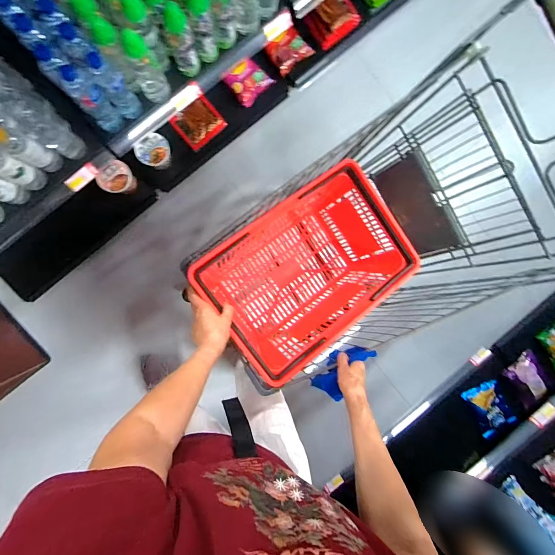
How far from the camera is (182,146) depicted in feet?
4.075

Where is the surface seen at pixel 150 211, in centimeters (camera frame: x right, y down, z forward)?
(-53.4, -27.8, 129.7)

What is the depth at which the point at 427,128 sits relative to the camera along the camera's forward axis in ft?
2.278

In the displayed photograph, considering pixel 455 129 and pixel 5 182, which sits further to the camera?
pixel 5 182

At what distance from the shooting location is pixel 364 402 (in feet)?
1.874

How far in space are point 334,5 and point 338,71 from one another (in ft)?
0.712

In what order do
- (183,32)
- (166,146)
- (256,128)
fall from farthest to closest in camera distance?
(256,128) > (166,146) > (183,32)

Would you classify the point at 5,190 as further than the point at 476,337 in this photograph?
No

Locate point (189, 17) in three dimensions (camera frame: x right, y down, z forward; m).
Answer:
(-0.217, -0.641, 0.759)

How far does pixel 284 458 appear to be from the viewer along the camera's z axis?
583 millimetres

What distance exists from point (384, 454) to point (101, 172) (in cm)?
122.9

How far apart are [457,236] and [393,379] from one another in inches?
49.97

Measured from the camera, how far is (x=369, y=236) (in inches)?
33.11

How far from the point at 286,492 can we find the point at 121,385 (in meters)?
1.334

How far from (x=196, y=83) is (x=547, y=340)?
1.630 m

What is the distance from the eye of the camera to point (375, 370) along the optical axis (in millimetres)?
1498

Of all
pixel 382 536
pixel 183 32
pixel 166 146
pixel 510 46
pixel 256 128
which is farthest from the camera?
pixel 256 128

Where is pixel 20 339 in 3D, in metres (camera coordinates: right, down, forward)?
(-1.043, 0.250, 1.253)

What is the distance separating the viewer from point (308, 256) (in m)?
0.978

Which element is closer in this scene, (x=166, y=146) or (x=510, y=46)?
(x=510, y=46)

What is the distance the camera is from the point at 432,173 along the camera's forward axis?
731 mm

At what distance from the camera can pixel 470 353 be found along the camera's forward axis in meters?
1.421

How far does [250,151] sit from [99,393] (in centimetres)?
129.1
